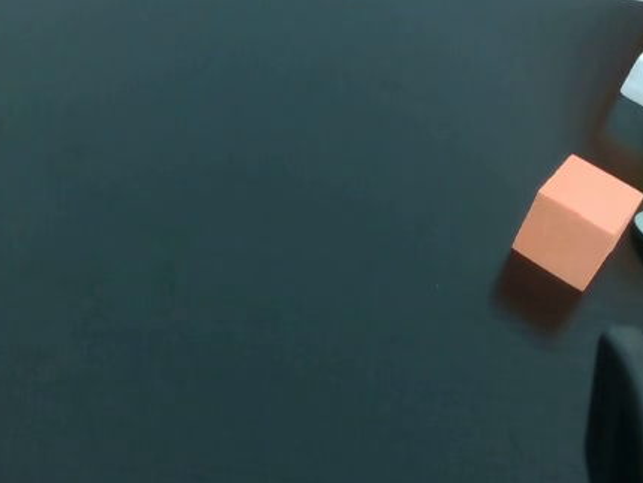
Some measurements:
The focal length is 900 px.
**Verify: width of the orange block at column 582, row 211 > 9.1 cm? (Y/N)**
N

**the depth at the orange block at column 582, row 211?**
About 388 mm.

